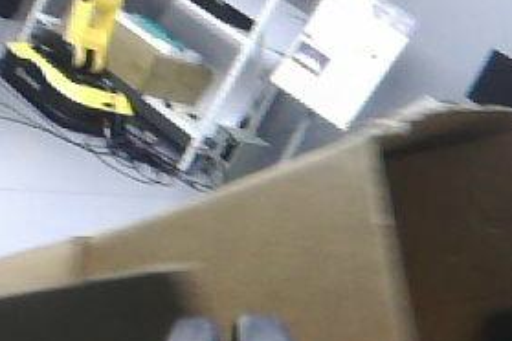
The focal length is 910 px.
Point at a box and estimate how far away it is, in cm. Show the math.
Position in the image: (167, 72)
Edges: (110, 41), (201, 92)
Apparent size = √((201 - 110)² + (92 - 41)²) = 104 px
Actual size ≈ 59.5 cm
Distance from the camera = focal length × actual size / apparent size = 910 × 59.5 / 104 = 520.6 cm
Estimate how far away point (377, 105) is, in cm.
452.9
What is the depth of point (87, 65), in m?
4.707
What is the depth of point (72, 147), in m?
4.114
